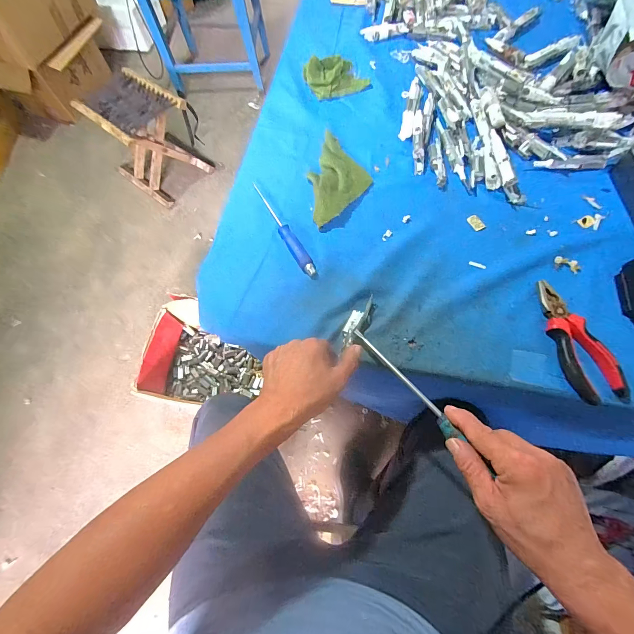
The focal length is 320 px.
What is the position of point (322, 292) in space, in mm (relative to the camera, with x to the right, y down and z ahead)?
(8, -34, 442)

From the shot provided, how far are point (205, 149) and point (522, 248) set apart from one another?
4.857 feet

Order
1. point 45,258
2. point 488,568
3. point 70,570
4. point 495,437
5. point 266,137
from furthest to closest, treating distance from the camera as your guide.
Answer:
point 45,258
point 266,137
point 488,568
point 495,437
point 70,570

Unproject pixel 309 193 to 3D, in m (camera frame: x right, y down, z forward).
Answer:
(-0.013, -0.198, 0.513)

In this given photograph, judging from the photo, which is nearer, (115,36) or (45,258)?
(45,258)

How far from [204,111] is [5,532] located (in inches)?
70.10

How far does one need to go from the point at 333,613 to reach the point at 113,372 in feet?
3.279

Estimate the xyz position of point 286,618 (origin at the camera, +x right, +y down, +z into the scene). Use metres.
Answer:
(-0.031, 0.316, 0.335)

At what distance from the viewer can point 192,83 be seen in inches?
62.64

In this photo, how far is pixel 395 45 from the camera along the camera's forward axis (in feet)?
2.126

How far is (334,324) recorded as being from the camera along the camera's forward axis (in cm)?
42.2

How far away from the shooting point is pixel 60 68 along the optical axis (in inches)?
53.86

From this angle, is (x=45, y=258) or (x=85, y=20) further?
(x=85, y=20)

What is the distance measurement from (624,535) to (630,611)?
0.809m

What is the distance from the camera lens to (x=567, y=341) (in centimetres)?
38.7

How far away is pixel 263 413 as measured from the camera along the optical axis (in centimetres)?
30.8

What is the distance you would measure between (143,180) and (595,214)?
1.511 meters

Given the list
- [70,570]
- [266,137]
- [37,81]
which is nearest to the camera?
[70,570]

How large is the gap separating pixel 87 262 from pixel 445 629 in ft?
4.780

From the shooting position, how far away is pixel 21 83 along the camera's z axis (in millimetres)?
1371

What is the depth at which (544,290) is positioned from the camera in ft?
1.369

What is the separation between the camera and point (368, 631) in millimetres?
318

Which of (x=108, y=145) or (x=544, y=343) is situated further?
(x=108, y=145)
